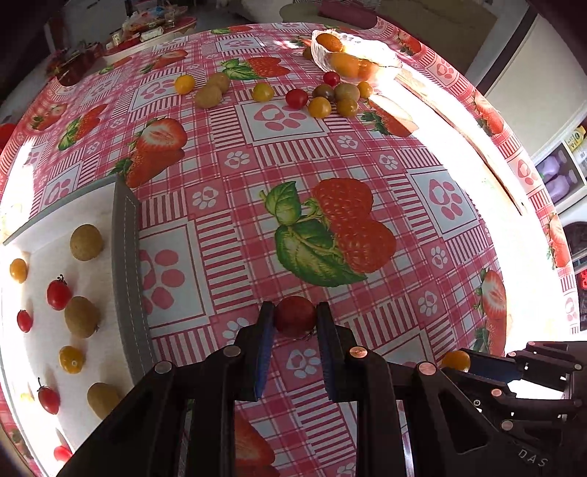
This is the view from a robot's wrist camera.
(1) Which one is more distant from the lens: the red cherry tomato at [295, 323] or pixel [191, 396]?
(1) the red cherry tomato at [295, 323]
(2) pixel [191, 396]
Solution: 1
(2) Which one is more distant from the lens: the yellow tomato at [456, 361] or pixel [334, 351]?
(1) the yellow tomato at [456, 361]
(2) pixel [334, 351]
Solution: 1
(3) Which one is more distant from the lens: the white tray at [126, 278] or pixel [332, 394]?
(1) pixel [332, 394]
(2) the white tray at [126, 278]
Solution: 2
